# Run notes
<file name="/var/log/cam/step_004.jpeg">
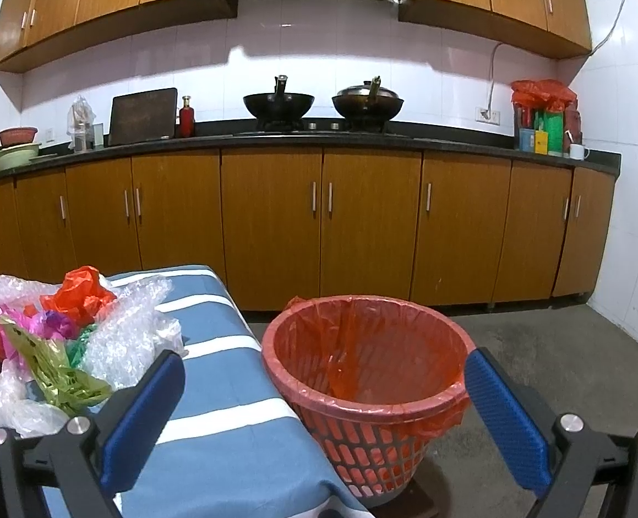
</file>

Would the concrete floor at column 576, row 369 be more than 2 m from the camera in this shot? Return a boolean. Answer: False
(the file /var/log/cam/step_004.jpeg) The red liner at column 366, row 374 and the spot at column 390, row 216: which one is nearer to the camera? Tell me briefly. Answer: Should be the red liner at column 366, row 374.
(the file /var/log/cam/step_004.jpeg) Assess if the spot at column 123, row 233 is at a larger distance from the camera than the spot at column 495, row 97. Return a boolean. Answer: False
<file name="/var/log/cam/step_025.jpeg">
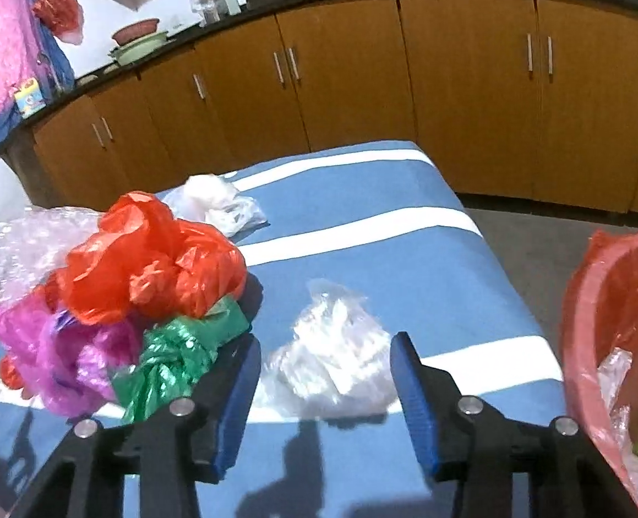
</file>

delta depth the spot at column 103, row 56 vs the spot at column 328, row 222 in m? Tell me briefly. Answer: It's 1.2 m farther away.
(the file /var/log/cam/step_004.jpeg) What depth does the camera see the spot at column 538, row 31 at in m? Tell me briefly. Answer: 1.2 m from the camera.
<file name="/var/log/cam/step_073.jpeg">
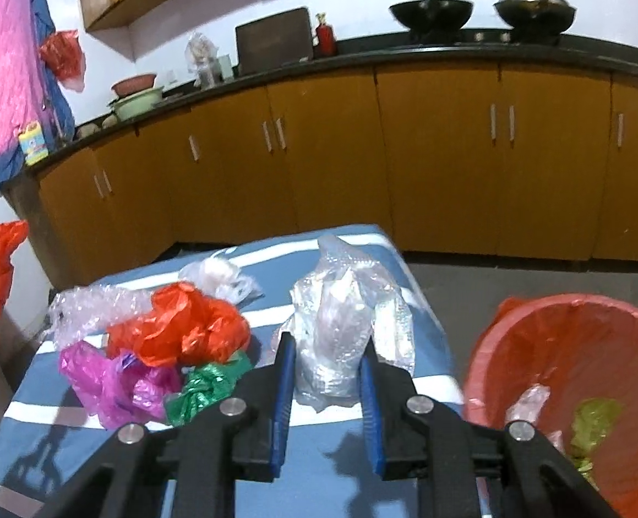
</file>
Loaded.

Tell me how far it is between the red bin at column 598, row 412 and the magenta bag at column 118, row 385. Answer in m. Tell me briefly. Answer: Roughly 0.5 m in a straight line.
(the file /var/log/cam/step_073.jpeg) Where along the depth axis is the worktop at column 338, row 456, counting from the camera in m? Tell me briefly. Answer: 0.2 m from the camera.
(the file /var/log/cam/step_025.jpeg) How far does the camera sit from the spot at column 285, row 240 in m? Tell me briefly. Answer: 0.3 m.
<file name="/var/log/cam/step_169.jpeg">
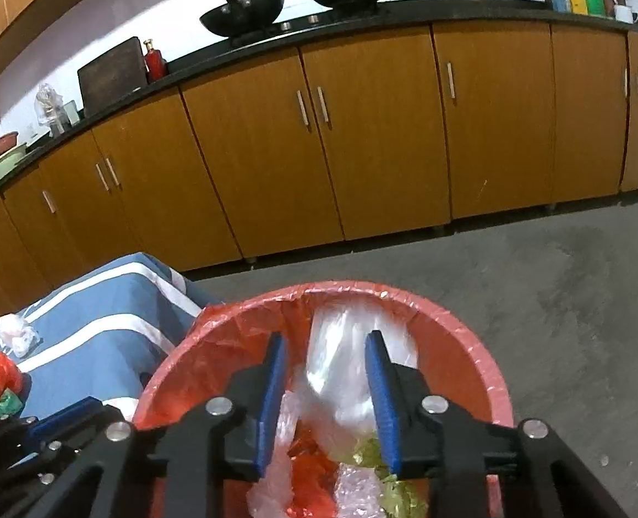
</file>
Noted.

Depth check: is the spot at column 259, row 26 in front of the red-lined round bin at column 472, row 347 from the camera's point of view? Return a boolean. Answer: False
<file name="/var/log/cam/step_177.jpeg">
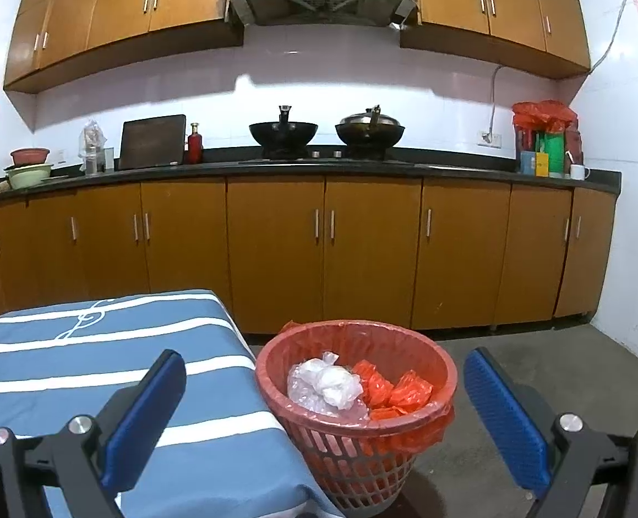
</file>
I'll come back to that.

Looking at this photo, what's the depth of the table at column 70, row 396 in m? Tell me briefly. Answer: Roughly 0.3 m.
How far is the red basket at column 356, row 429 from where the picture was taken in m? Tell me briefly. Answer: 0.3 m.
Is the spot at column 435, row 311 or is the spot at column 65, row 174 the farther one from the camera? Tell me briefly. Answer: That would be the spot at column 65, row 174.
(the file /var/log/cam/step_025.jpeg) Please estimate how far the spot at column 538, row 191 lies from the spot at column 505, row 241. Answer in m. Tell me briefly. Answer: I get 0.2 m.
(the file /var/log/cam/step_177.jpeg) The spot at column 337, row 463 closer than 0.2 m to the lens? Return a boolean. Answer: False
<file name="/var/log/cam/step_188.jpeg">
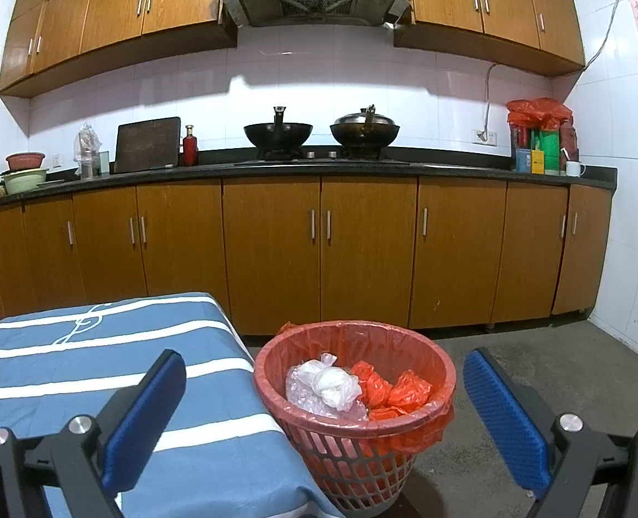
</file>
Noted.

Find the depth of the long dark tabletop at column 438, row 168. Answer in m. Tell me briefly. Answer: Close to 1.2 m.
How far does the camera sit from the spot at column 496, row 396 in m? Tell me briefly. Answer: Looks like 0.1 m.
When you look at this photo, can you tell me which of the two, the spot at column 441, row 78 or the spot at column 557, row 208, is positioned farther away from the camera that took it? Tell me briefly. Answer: The spot at column 441, row 78 is farther.
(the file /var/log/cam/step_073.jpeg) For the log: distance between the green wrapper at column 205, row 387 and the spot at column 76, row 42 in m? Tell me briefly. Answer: They're about 2.1 m apart.
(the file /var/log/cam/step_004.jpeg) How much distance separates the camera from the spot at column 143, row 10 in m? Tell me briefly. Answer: I'd estimate 1.2 m.
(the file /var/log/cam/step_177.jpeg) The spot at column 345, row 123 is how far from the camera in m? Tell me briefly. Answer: The depth is 1.4 m.
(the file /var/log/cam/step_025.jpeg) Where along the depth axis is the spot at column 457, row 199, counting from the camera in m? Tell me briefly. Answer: 0.3 m or so.
